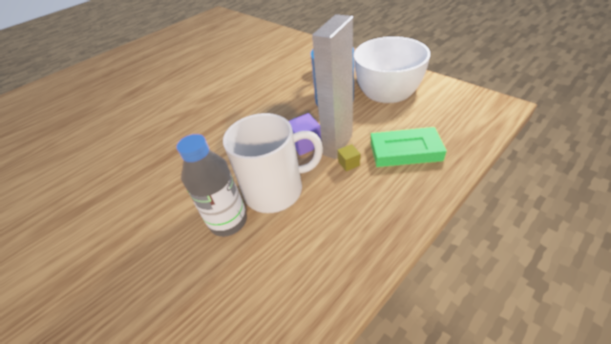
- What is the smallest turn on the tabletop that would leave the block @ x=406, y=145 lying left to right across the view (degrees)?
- 1°
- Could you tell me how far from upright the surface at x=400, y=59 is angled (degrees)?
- 14°
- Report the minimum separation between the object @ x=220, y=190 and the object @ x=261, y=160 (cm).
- 0.7 centimeters
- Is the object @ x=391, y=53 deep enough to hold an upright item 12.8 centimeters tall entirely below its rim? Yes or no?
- no
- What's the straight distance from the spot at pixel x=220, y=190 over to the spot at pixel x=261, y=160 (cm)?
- 5.8 centimeters
